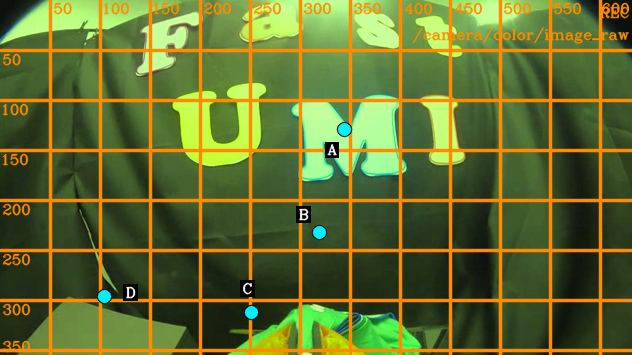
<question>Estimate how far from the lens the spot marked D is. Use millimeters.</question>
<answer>715</answer>
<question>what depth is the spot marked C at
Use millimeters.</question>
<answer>909</answer>
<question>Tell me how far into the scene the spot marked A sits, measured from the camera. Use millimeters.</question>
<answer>864</answer>
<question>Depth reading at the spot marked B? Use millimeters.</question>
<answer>888</answer>
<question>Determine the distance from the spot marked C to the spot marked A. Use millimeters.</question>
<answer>900</answer>
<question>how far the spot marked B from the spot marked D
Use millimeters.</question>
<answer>987</answer>
